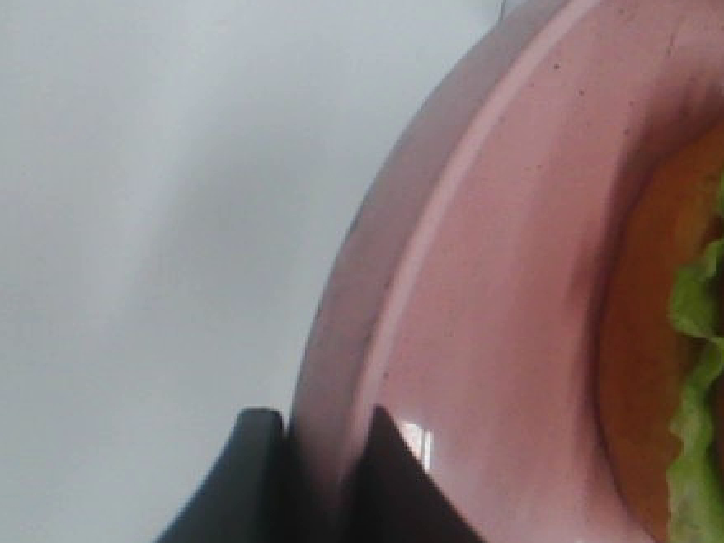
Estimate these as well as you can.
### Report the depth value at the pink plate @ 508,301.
15.6 centimetres

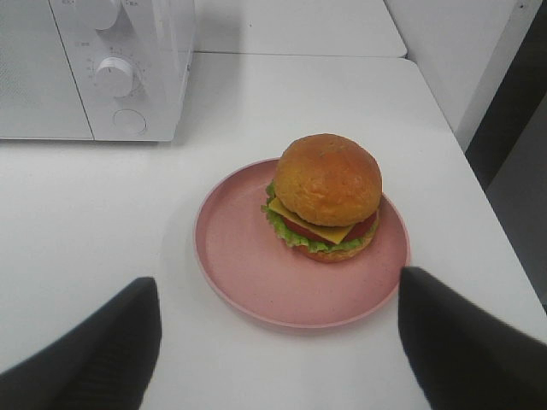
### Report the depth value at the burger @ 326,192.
35.0 centimetres

